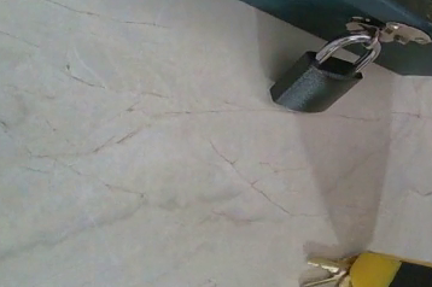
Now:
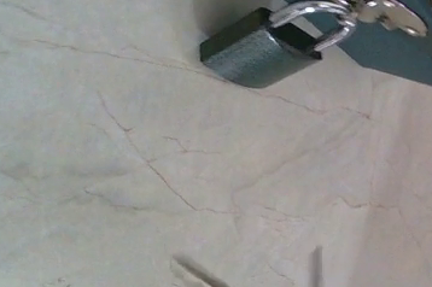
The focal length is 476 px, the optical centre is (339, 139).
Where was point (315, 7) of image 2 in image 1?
[347, 41]
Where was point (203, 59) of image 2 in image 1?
[274, 99]
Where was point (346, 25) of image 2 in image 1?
[372, 48]
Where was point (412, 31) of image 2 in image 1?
[421, 41]
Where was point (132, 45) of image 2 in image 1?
[224, 101]
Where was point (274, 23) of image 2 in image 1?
[319, 60]
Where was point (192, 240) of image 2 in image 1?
[296, 240]
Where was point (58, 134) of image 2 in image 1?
[189, 174]
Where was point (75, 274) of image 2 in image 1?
[218, 275]
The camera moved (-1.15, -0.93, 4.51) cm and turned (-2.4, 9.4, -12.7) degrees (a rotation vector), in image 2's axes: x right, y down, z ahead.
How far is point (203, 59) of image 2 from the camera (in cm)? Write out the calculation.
Same point in image 1: (274, 99)
Lens distortion: small
Corrected for the turn = (274, 99) rotated by (2.4, -9.4, 12.7) degrees = (205, 54)
Parallax in y = 54 − 59 = -5 px, too small to triangulate
Depth ≈ 15.7 cm
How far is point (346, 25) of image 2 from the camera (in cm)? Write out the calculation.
Same point in image 1: (372, 48)
Lens distortion: small
Corrected for the turn = (372, 48) rotated by (2.4, -9.4, 12.7) degrees = (316, 28)
Parallax in x = 316 − 346 = -30 px
Pixels from centre = 316 − 339 = -23 px
Depth = (focal length × move right − pixels from centre × move ahead) ÷ parallax = (476 × (-1.15) − (-23) × 4.51) ÷ (-30) = (-547.4 − (-103.73)) ÷ (-30) = -443.67 ÷ (-30) = 14.8 cm
